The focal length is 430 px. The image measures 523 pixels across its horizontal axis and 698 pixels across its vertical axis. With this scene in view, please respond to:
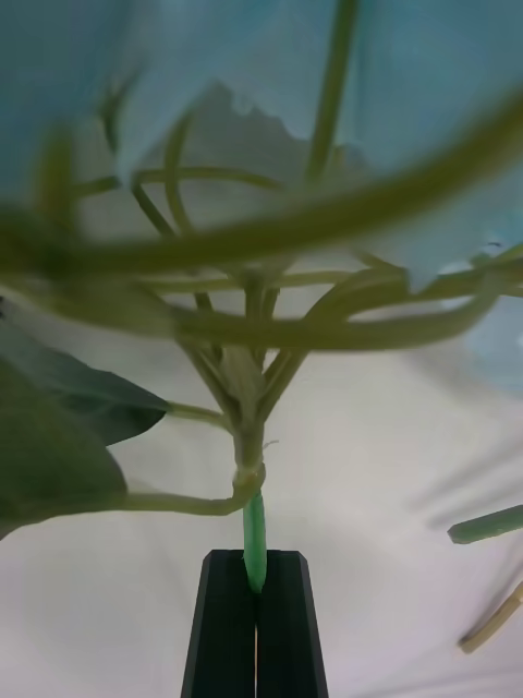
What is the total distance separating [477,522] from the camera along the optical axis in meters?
0.13

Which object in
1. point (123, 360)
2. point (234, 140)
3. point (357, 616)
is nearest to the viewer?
point (234, 140)

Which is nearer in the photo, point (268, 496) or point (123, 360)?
point (123, 360)

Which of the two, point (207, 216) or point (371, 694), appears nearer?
point (207, 216)

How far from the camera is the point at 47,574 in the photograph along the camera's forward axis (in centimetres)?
13.5

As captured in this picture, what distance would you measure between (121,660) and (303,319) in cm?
15.1

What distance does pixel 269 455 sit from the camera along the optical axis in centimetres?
11.9

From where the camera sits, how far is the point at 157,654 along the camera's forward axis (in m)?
0.16

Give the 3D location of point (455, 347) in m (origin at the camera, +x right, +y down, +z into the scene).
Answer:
(0.050, -0.001, 0.108)

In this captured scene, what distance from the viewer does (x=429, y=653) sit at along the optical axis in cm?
17.2

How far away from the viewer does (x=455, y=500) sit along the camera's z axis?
133 mm

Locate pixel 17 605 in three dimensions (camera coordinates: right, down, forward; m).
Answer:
(-0.080, 0.085, 0.140)

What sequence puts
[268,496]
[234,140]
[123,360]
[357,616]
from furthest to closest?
[357,616] → [268,496] → [123,360] → [234,140]

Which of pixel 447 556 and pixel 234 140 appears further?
pixel 447 556

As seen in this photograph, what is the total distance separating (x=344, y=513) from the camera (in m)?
0.13

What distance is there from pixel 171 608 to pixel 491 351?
0.13m

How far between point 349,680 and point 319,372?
0.496 feet

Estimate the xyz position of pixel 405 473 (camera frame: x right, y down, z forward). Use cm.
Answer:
(4.4, 3.7, 12.6)

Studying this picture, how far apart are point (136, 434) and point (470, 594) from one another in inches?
5.39

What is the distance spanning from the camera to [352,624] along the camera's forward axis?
15.9cm

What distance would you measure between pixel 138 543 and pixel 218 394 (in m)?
0.06

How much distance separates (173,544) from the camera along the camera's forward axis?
13.2 cm

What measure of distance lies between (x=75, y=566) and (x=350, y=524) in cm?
8.8
